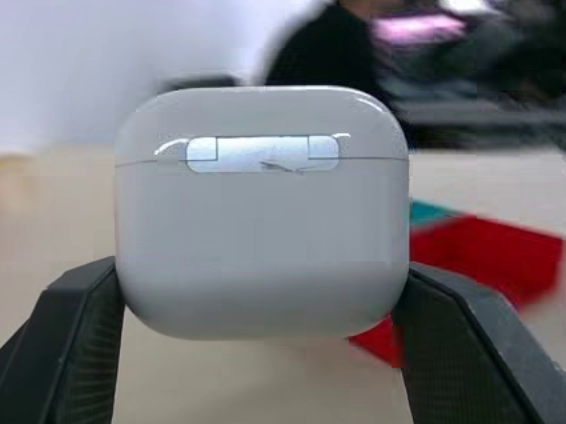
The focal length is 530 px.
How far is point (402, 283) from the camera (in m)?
0.091
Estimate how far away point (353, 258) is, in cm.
8.8
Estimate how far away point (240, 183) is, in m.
0.088
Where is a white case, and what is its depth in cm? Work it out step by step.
Position in the image: (264, 200)
Endpoints: (116, 214), (408, 214)
Apparent size = 408 - 116 = 292 px
Real size ≈ 5.0 cm
Distance from the camera = focal length · real size / apparent size = 530 · 5.0 / 292 = 9.1 cm
